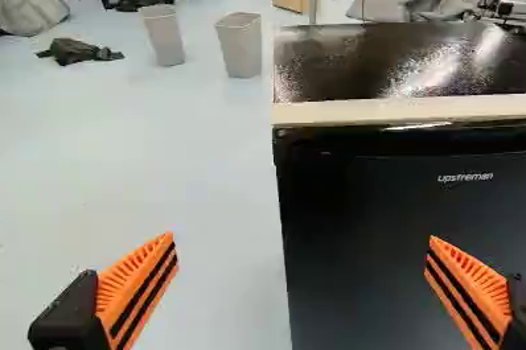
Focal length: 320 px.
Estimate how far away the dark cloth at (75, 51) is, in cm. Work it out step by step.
Actual size ≈ 68.1 cm
Opposite edges: (38, 51), (120, 51)
Size in pixels = 120 − 38 = 82 px
Depth = focal length × actual size ÷ size in pixels = 320 × 68.1 ÷ 82 = 265.8 cm
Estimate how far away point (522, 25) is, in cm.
205.2
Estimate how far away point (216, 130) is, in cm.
176.9
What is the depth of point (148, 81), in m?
2.256
